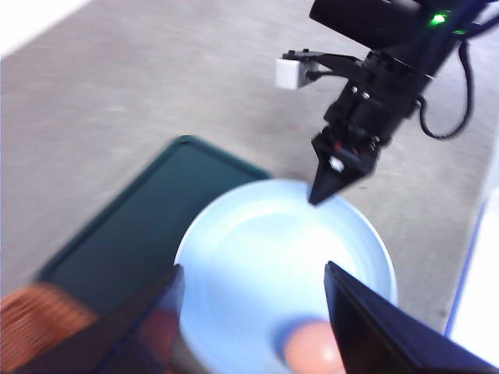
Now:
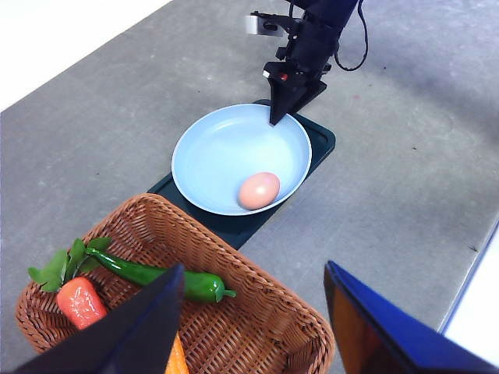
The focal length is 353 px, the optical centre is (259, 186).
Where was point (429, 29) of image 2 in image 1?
hidden
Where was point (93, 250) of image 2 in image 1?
out of view
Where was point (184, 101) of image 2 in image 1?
[85, 140]
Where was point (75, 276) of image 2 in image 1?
out of view
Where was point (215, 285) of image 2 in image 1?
out of view
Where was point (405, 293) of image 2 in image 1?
out of view
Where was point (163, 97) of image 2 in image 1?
[58, 136]
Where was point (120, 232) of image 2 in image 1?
out of view
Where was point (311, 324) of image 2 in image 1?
out of view
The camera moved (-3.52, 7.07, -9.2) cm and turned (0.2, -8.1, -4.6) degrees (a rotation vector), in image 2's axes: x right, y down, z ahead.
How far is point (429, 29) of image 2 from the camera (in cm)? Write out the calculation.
In image 1: hidden, so can't triangulate
Depth by eye ~ 68.5 cm
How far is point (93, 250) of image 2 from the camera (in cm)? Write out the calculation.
In image 1: out of view, so can't triangulate
Depth by eye ~ 40.1 cm
